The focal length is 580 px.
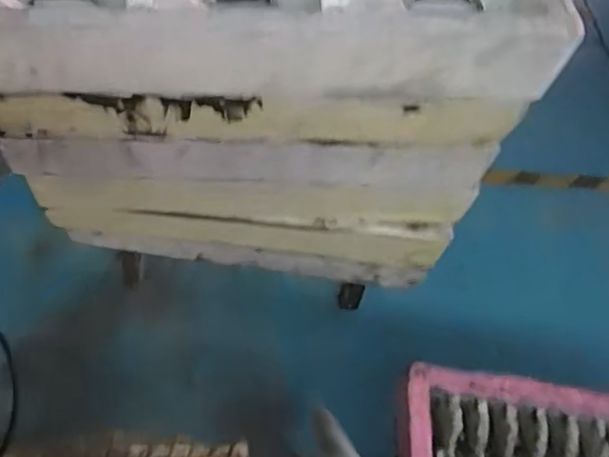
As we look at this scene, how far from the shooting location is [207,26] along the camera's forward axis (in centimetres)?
44.5

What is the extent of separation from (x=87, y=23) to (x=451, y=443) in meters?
0.665

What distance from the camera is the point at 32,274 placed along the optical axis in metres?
1.351

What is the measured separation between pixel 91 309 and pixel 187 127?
3.026ft

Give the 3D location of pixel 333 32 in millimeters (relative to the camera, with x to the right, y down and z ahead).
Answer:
(23, -157, 458)

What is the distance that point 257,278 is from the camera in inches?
56.55

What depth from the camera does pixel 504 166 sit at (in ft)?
5.845

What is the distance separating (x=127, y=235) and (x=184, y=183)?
199 millimetres

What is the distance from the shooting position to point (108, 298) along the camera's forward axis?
137.3cm

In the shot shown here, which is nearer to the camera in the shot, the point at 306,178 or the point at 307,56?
the point at 307,56

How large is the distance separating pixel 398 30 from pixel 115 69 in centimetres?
23.5

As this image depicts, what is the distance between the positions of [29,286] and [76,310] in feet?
0.430

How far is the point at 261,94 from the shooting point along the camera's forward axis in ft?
1.698

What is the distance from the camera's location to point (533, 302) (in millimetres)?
1493

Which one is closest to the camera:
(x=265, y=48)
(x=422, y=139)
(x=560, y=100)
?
(x=265, y=48)

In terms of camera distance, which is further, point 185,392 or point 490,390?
point 185,392

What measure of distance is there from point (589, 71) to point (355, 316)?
1129 mm

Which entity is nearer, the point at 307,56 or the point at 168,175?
the point at 307,56

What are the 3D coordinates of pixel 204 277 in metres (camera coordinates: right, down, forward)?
(-0.246, 0.114, 1.422)

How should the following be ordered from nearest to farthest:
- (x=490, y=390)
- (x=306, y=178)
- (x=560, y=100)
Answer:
1. (x=306, y=178)
2. (x=490, y=390)
3. (x=560, y=100)

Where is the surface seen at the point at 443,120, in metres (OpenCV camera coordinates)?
(0.128, -0.105, 0.576)

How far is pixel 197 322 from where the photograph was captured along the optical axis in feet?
4.530

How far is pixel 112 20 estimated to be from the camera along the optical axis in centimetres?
43.1
